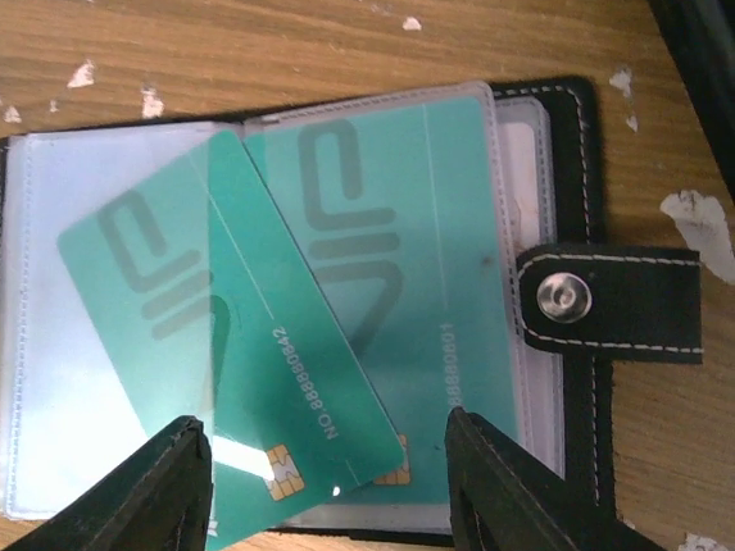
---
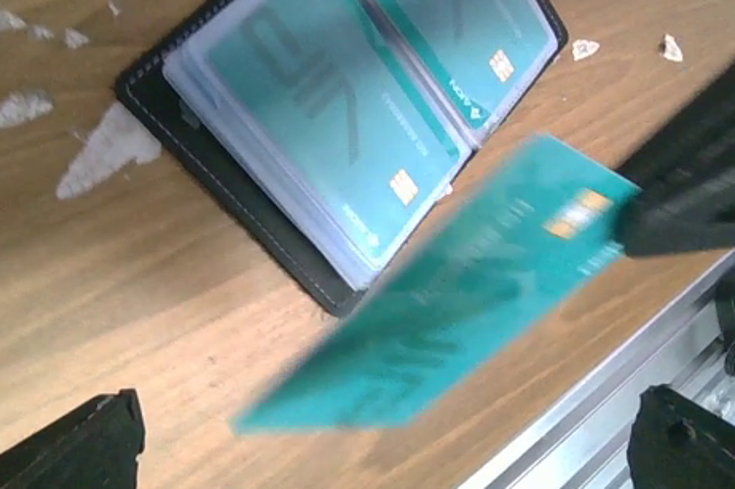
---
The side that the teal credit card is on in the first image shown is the left.
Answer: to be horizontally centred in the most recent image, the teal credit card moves left.
